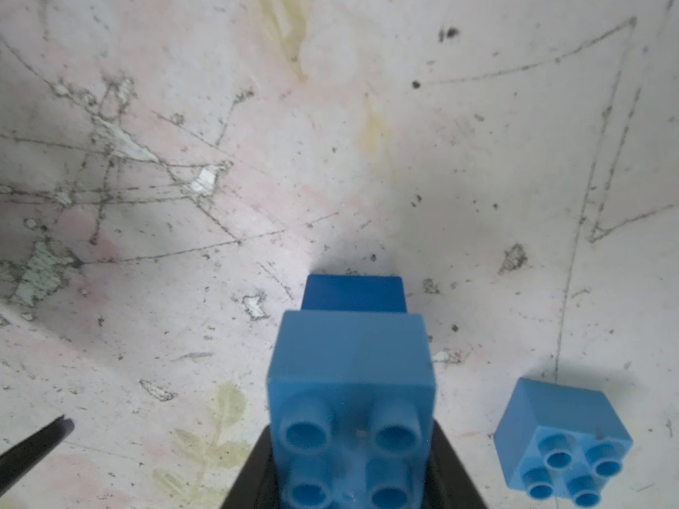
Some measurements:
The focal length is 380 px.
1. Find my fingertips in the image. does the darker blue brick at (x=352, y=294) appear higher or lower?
higher
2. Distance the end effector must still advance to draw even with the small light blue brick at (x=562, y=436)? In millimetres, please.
about 23 millimetres
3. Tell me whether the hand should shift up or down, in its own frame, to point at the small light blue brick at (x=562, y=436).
down
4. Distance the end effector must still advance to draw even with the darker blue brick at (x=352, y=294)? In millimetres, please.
about 36 millimetres
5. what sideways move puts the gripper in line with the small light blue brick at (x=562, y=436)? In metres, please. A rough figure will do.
right 0.07 metres
